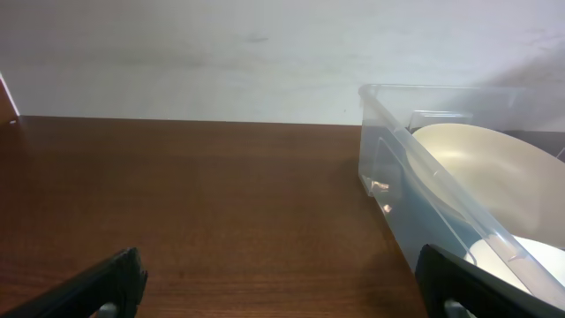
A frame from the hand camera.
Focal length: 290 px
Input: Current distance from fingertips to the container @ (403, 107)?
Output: 39.2 cm
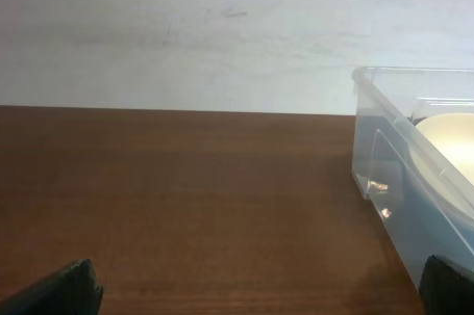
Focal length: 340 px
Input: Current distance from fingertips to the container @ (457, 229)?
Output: 18.6 cm
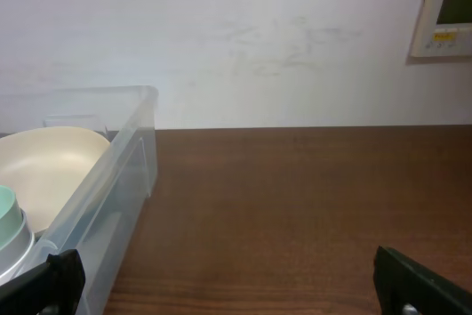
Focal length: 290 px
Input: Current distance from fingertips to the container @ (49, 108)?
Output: 44.1 cm
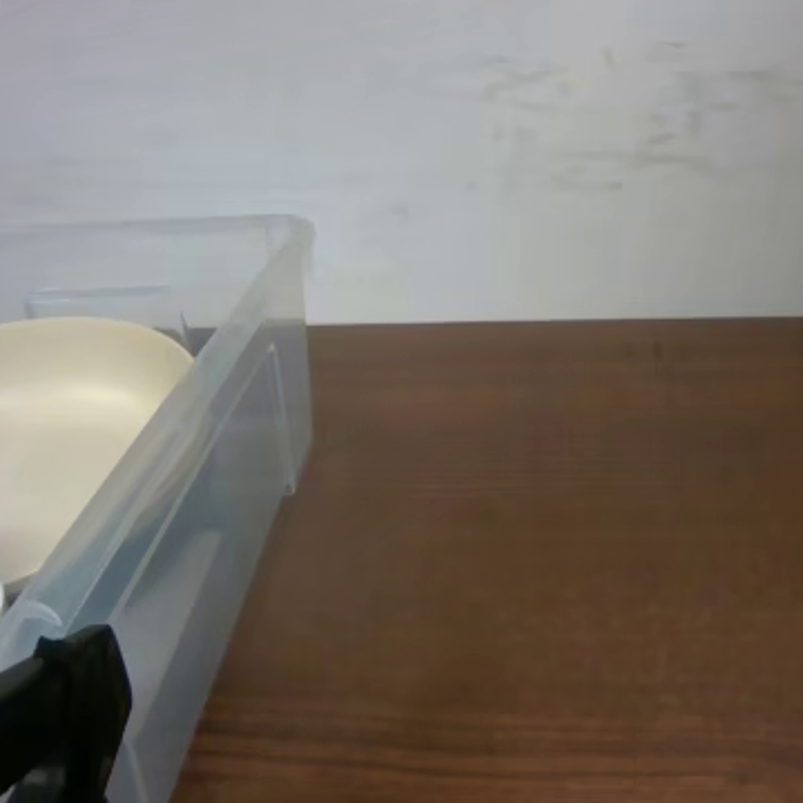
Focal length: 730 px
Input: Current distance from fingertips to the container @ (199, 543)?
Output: 18.3 cm
